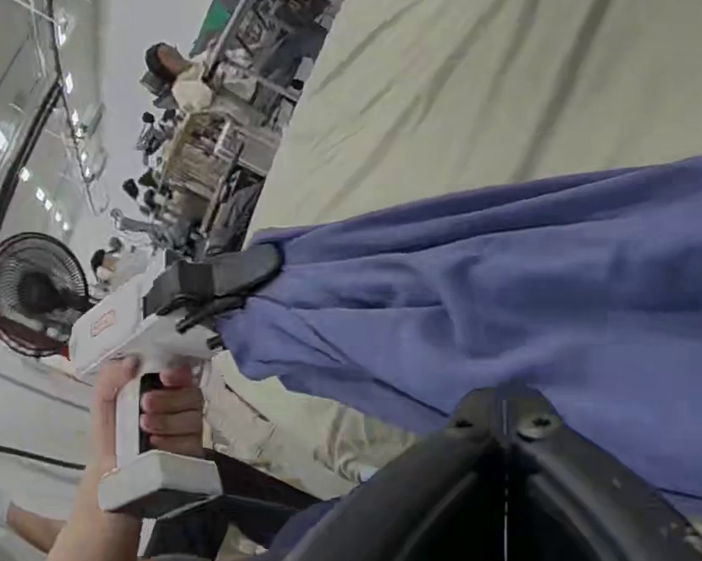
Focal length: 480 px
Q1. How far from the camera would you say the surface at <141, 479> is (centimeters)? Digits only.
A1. 32.1

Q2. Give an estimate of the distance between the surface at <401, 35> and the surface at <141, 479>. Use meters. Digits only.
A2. 0.640

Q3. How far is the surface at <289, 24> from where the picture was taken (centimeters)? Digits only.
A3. 234.3

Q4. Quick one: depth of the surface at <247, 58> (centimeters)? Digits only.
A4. 243.2

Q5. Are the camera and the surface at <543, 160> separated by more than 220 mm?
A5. Yes

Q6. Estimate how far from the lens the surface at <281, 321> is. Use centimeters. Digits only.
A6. 35.7

